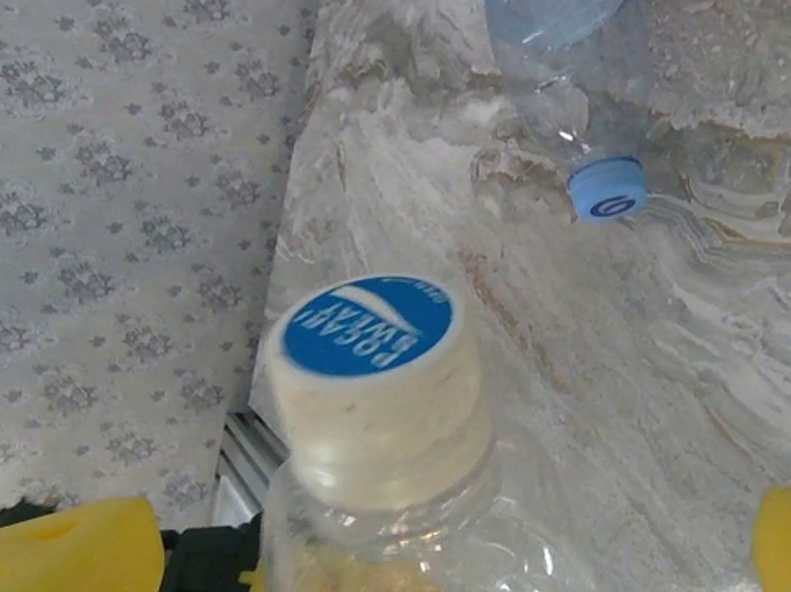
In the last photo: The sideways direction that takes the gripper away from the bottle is left.
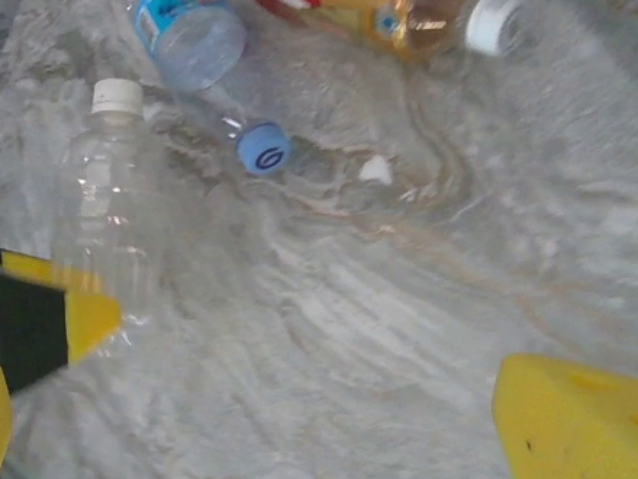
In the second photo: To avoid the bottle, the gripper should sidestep right.
